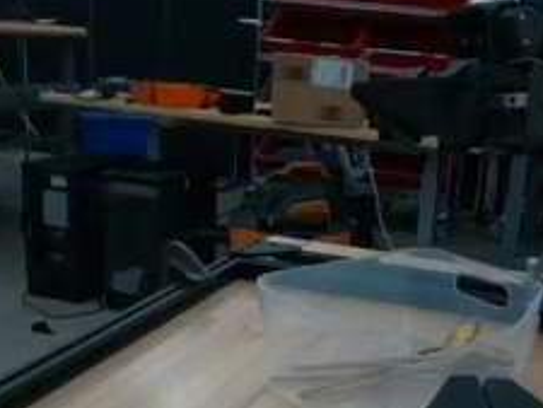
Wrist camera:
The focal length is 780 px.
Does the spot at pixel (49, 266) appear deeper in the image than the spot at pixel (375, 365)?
Yes.
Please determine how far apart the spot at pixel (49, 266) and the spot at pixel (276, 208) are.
About 3.2 feet.
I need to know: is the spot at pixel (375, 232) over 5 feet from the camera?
Yes.
